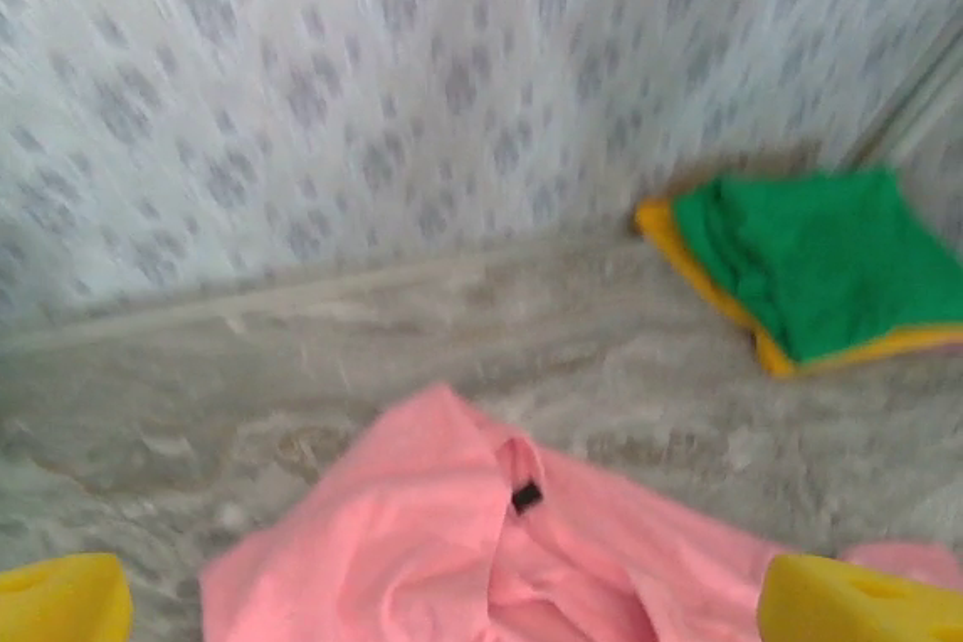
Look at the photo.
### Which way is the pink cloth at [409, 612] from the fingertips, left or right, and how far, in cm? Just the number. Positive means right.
-1.8

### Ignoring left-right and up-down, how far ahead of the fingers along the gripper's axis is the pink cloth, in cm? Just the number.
21.4

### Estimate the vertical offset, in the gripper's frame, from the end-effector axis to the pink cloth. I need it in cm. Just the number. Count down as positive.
24.0

